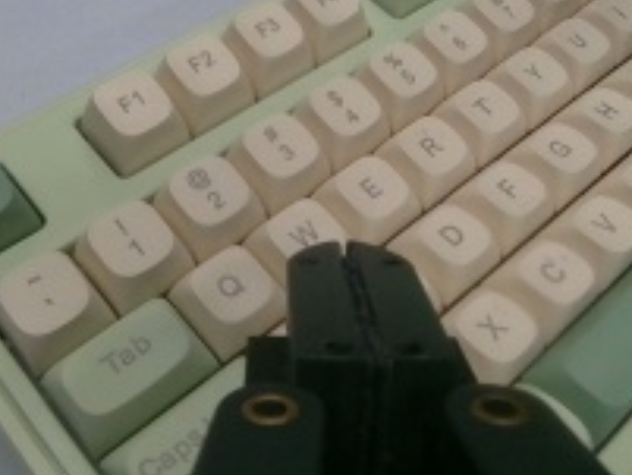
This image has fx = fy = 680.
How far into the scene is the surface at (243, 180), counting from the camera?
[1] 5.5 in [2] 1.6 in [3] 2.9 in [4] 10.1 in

[1] 5.5 in

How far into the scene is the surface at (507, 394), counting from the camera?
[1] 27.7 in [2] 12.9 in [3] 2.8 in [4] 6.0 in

[3] 2.8 in

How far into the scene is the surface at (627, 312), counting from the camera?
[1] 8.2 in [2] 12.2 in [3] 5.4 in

[3] 5.4 in

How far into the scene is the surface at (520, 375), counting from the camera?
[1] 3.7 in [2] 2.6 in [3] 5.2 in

[3] 5.2 in

